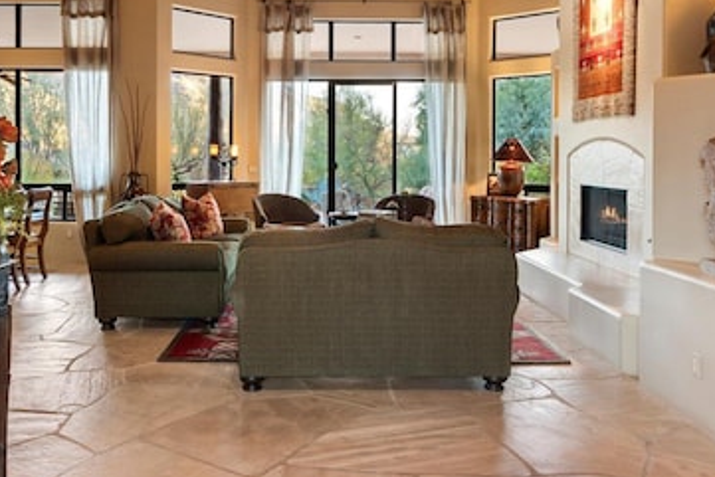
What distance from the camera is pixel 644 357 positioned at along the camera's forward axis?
13.5 ft

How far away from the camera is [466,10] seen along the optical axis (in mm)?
9026

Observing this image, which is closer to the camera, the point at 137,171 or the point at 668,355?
the point at 668,355

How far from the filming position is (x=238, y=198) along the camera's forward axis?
27.4 feet

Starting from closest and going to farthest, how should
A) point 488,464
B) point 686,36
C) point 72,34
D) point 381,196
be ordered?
1. point 488,464
2. point 686,36
3. point 72,34
4. point 381,196

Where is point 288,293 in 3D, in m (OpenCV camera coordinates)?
(-0.39, 0.30, 3.80)

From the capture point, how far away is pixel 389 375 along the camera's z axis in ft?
12.9

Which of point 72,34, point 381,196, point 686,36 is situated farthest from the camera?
point 381,196

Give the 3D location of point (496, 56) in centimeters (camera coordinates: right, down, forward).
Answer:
(188, -250, 916)

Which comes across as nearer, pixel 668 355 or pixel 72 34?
pixel 668 355

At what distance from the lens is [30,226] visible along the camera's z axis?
674 cm

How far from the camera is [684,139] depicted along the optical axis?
4230 mm

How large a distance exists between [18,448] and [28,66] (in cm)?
619

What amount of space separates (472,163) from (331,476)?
22.8ft

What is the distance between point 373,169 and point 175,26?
332 centimetres

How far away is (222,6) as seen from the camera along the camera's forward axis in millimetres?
8582

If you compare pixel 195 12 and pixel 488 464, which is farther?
pixel 195 12

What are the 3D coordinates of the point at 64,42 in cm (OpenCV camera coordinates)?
(-350, -234, 768)

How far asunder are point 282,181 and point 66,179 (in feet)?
8.94

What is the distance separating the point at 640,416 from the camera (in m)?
3.65

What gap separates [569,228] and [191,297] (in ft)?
12.4

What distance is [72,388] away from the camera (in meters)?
3.85

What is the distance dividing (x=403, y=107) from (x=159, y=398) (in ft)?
21.6
